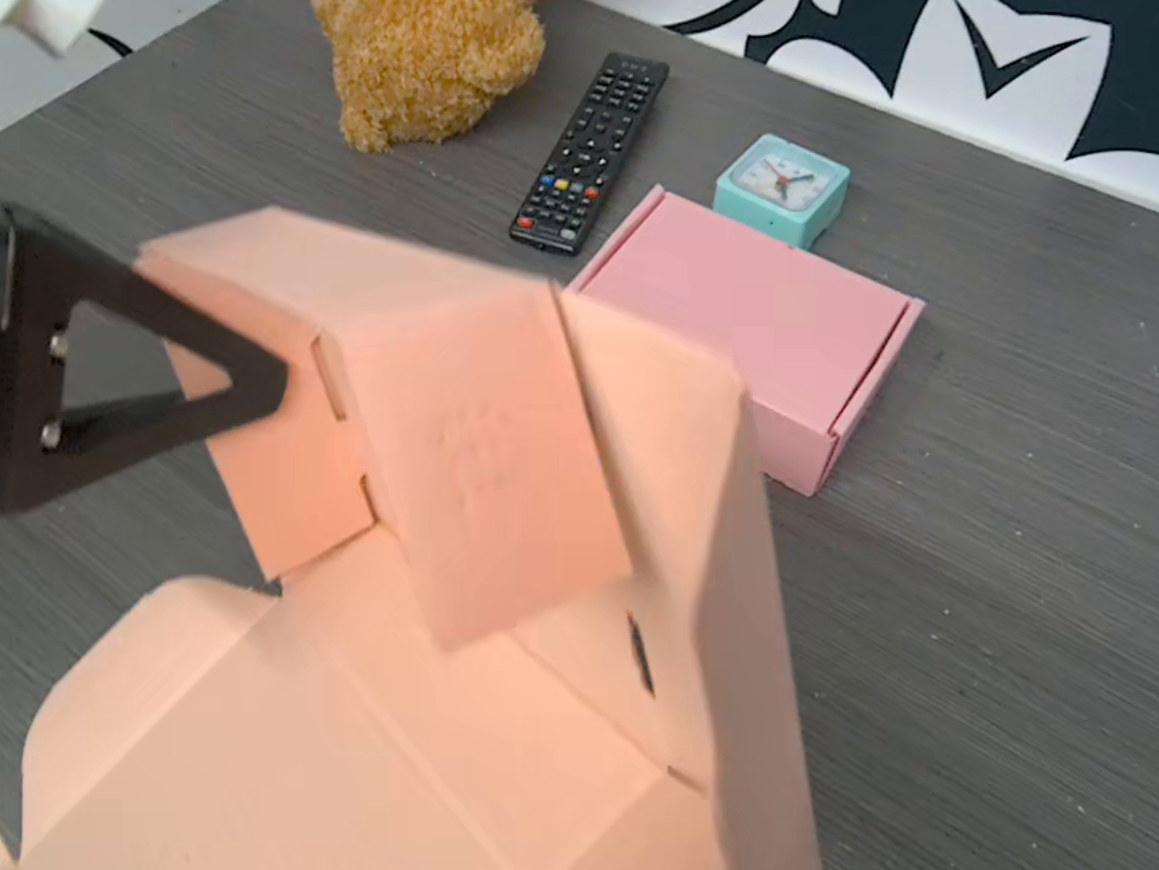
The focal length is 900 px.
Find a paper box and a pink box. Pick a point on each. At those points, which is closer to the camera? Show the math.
Paper box: at (356, 827), depth ≈ 21.3 cm
Pink box: at (812, 329), depth ≈ 44.3 cm
Comparison: 21.3 < 44.3
Answer: paper box
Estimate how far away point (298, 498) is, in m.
0.283
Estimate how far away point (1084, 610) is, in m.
0.396
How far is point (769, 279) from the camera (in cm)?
46.3
